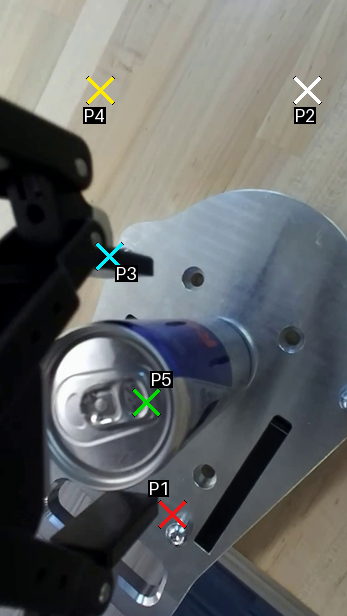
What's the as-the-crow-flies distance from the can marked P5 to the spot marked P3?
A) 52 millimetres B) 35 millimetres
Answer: A) 52 millimetres
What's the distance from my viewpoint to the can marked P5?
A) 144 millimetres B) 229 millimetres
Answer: A) 144 millimetres
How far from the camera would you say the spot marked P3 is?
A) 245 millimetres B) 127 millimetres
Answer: B) 127 millimetres
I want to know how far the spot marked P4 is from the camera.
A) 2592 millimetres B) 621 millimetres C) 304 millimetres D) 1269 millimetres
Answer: C) 304 millimetres
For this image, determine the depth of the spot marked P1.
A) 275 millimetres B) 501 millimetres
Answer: A) 275 millimetres
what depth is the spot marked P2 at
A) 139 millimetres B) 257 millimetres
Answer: B) 257 millimetres
